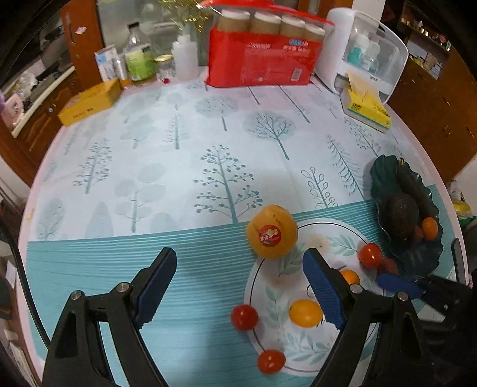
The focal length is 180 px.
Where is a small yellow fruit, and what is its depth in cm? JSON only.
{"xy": [305, 313], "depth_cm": 14.5}
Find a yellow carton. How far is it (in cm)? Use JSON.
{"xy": [100, 97], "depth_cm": 29.8}
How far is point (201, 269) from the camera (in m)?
0.187
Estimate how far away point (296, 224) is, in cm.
17.3
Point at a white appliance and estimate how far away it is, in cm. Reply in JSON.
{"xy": [328, 70], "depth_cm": 36.6}
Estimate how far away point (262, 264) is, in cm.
19.3
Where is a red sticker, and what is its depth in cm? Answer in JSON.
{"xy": [270, 235], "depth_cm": 15.9}
